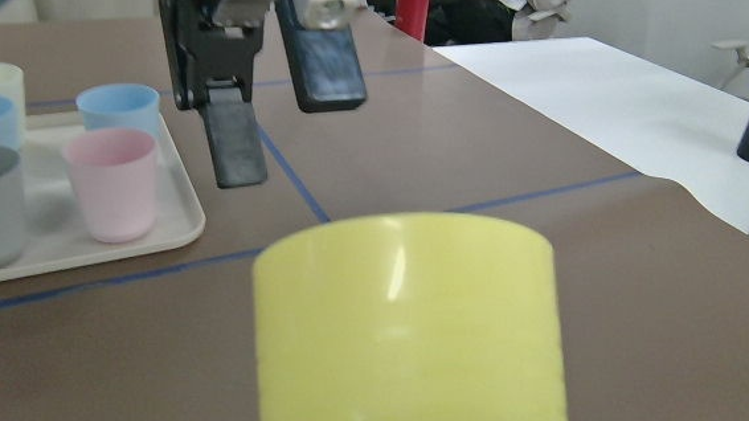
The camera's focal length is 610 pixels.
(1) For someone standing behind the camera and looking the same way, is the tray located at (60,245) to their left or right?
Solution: left
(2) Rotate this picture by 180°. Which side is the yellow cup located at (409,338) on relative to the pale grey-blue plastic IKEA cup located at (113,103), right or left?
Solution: left
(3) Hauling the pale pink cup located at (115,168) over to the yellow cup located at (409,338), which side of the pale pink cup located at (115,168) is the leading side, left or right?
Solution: right
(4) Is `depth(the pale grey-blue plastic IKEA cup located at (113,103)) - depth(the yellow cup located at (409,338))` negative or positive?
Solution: positive
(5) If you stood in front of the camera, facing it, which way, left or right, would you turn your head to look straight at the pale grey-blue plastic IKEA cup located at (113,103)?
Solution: right
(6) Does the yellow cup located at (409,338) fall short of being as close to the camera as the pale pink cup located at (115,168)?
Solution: no
